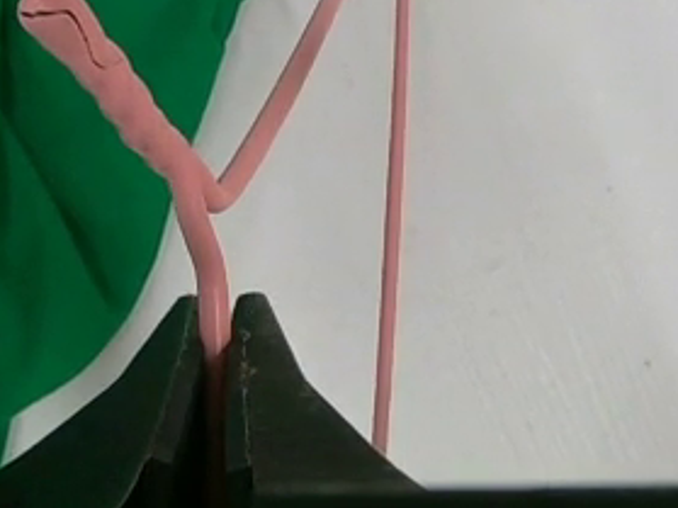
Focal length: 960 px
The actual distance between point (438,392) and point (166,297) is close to 4.5 inches.
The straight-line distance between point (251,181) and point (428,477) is 5.3 inches.
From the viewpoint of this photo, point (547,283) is 16.2 inches away.
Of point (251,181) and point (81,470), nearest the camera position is point (81,470).
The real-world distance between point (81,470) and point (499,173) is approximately 13.8 inches.
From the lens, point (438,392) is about 15.3 inches away.
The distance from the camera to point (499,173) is 16.4 inches.
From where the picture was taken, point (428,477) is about 15.0 inches away.
